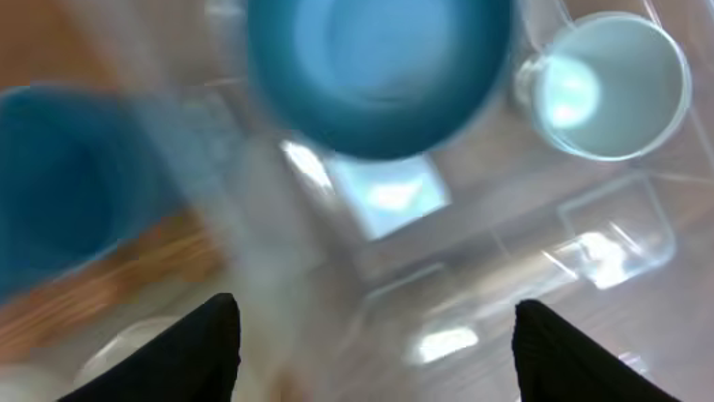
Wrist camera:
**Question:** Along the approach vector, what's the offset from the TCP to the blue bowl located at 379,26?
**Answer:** 249 mm

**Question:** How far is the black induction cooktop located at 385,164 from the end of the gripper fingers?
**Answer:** I don't see the black induction cooktop anywhere in the frame.

